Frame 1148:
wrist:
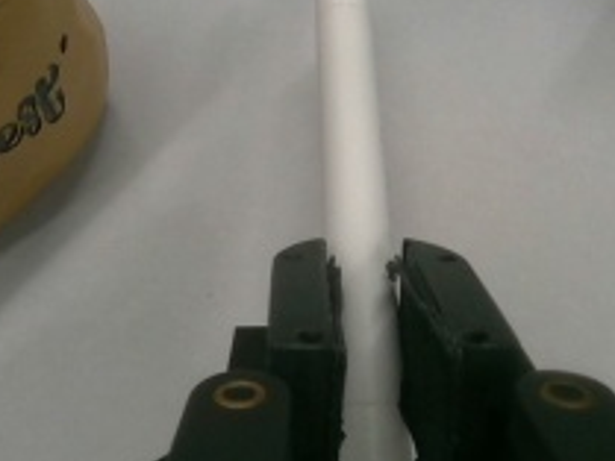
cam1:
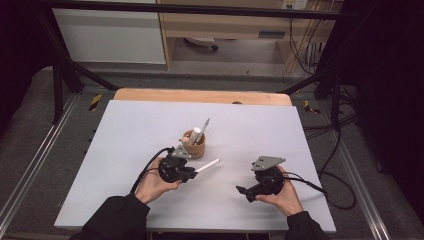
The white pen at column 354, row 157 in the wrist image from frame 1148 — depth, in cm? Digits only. 11.1
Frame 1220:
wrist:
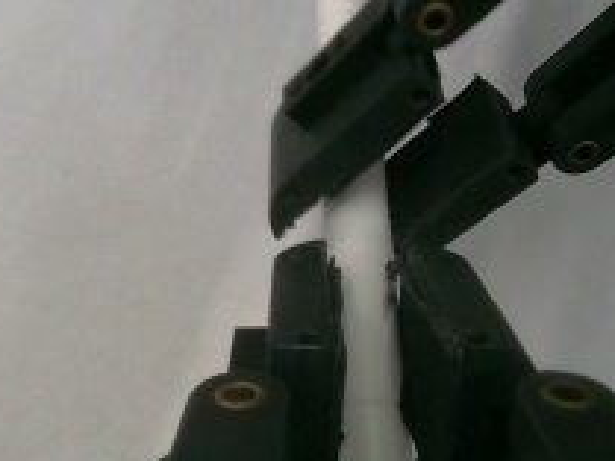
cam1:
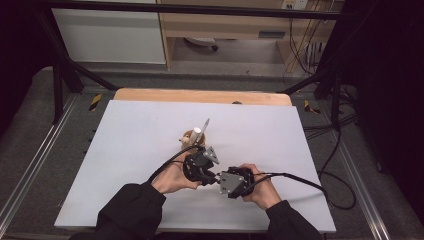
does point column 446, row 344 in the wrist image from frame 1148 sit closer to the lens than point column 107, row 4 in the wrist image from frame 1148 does yep
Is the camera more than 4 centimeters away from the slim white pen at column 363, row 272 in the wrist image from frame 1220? yep
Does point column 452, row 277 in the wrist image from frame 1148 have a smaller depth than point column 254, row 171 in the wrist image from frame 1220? yep
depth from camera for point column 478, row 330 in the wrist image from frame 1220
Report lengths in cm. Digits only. 7.6
